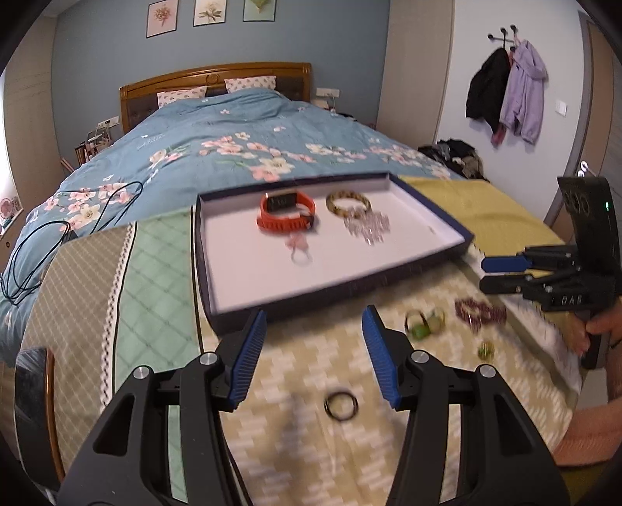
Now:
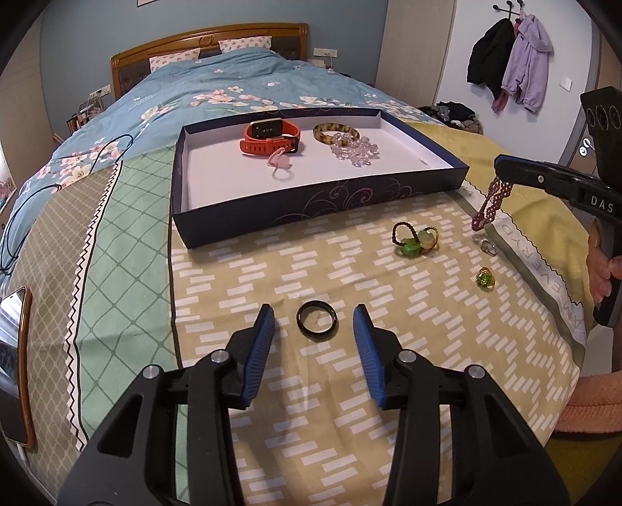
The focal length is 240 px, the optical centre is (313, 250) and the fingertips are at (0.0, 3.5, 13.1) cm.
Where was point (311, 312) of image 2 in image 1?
[336, 401]
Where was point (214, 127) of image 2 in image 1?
[228, 195]
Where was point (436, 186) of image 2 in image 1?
[443, 257]
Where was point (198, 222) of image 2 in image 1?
[229, 319]
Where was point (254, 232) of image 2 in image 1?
[280, 322]
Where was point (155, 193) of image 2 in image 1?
[175, 269]
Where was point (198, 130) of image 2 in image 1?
[212, 198]
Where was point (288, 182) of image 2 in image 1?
[307, 269]
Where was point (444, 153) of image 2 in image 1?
[451, 220]
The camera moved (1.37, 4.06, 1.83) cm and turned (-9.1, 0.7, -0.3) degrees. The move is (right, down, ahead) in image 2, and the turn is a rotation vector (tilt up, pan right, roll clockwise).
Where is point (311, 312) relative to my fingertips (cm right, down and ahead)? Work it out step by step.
Same point in image 1: (336, 401)
Lens distortion: too large to triangulate
Depth ≈ 13.2 cm
Right of the camera = (x - centre x) * depth / focal length = (311 - 313) * 13.2 / 240 = -0.1 cm
Down from the camera = (y - centre y) * depth / focal length = (312 - 250) * 13.2 / 240 = 3.4 cm
Offset = (right, down, depth) - fingertips = (-0.1, 3.4, 13.2) - (0.0, 3.5, 13.1) = (-0.1, -0.1, 0.1) cm
Is that point where the fingertips would close? yes
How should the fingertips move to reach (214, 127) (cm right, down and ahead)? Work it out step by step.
Same point in image 1: (228, 195)
Lens distortion: too large to triangulate
Depth ≈ 25.4 cm
Right of the camera ≈ -12.5 cm
Down from the camera ≈ -15.4 cm
Offset = (right, down, depth) - fingertips = (-12.5, -15.4, 25.4) - (0.0, 3.5, 13.1) = (-12.5, -18.9, 12.3) cm
Is that point where the fingertips would close? no
